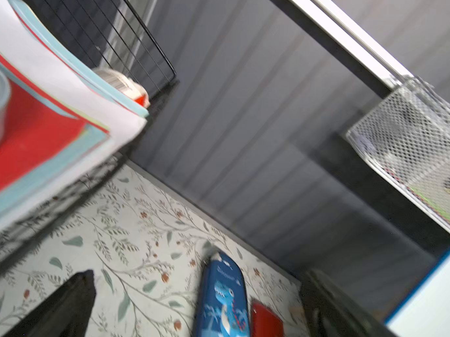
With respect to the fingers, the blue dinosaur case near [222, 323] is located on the right.
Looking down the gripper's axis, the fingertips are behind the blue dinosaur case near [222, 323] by 16cm.
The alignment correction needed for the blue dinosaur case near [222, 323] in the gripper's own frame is 5cm to the right and 32cm down.
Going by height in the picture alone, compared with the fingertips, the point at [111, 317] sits lower.
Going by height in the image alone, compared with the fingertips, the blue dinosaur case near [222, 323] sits lower.
